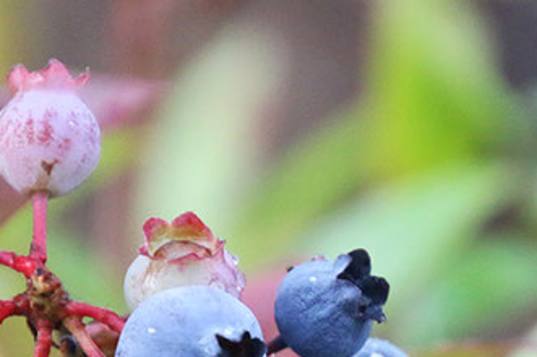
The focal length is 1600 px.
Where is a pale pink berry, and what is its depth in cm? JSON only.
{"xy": [46, 132], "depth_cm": 13.0}
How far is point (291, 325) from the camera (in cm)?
12.9
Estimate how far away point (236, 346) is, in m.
0.118
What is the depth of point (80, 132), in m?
0.131
